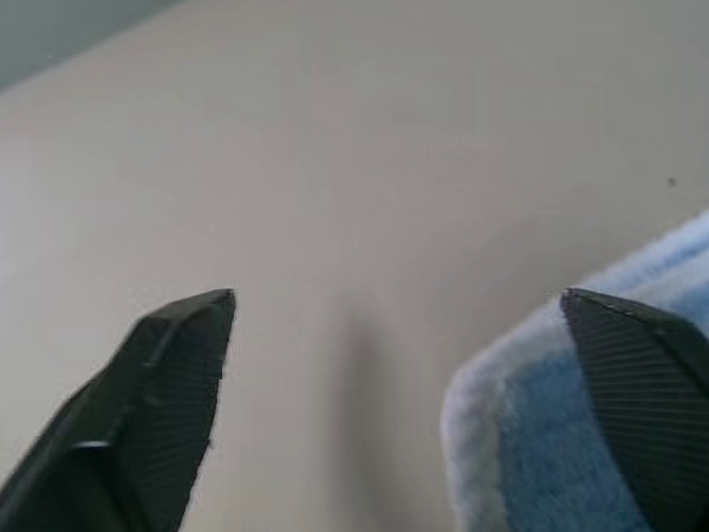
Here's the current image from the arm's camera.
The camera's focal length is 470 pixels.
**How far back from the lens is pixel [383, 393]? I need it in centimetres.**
13.5 centimetres

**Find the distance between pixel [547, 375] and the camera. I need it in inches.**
4.4 inches

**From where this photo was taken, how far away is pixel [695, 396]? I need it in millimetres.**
63 millimetres

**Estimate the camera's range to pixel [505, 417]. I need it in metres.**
0.110 metres

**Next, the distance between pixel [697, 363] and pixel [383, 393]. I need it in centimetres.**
8.3 centimetres

